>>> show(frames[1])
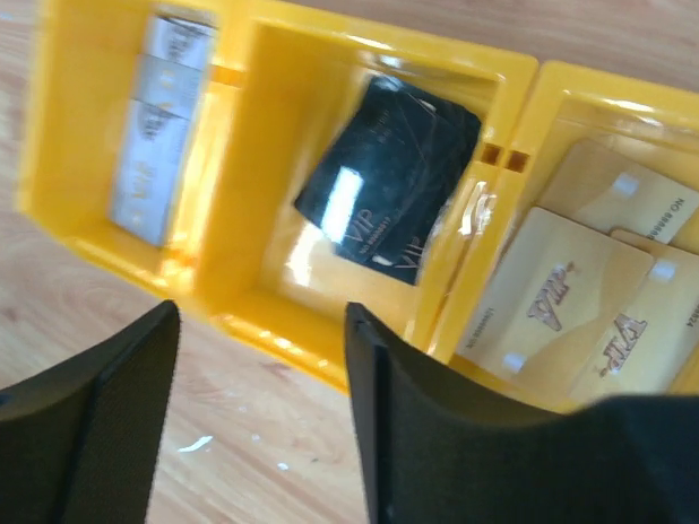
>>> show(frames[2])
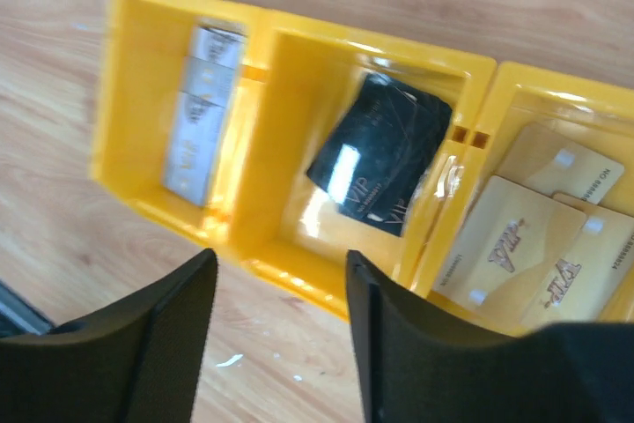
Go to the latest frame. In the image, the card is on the right.
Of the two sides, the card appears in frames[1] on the right.
